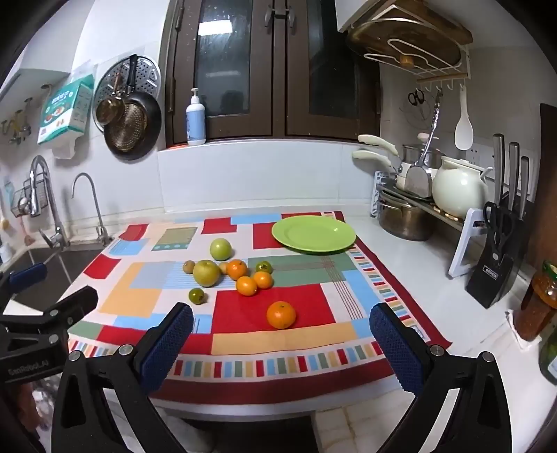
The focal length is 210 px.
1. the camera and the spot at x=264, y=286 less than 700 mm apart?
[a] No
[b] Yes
b
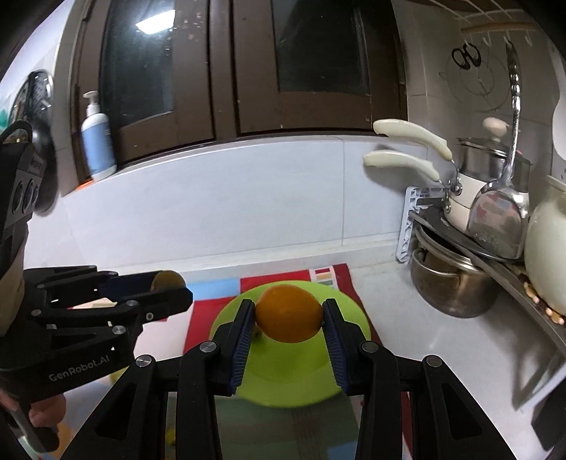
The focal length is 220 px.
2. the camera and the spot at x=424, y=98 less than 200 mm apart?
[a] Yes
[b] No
b
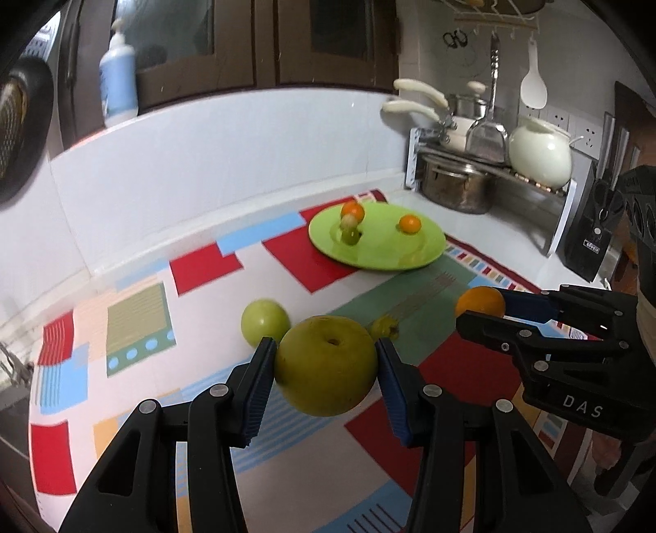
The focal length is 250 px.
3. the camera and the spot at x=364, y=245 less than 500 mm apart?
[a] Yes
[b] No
a
